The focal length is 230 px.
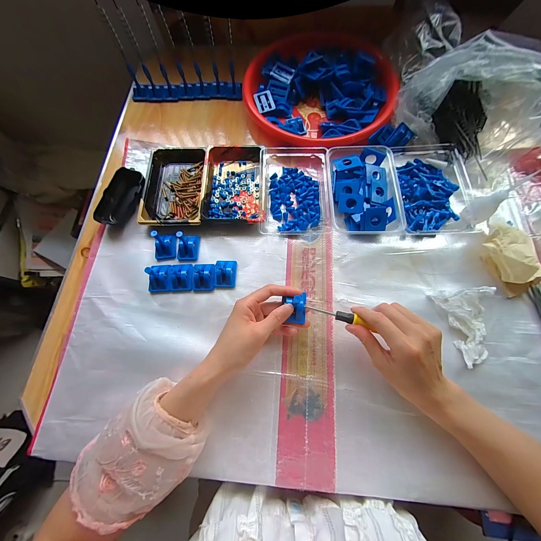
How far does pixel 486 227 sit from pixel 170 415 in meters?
0.523

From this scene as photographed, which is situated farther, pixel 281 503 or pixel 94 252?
pixel 94 252

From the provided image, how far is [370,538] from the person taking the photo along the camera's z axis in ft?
0.749

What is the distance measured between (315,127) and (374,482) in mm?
588

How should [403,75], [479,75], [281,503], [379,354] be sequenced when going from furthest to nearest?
[403,75]
[479,75]
[281,503]
[379,354]

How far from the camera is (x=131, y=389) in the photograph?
325 millimetres

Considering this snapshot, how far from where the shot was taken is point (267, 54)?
1.574 feet

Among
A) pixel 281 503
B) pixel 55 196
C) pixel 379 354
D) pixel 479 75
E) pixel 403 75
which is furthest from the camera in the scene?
pixel 55 196

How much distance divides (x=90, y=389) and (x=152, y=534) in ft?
2.462

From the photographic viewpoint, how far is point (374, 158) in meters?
0.409

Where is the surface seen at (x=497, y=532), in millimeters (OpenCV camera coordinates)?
(488, 561, 489)

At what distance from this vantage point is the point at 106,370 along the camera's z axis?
1.091 ft

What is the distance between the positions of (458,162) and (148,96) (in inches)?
25.25

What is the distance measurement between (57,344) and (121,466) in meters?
0.228

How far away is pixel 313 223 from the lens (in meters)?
0.395

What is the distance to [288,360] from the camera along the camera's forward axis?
33.0 centimetres

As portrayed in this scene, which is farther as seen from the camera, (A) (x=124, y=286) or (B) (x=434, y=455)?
(A) (x=124, y=286)

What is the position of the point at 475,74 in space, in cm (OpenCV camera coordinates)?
(32.8, -31.4, 36.5)

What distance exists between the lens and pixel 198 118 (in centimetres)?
49.1

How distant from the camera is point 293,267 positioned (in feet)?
1.231

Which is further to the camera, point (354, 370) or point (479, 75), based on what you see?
point (479, 75)

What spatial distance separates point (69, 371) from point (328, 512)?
1.312ft

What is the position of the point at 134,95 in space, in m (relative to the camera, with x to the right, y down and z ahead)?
(-0.302, -0.389, 0.508)
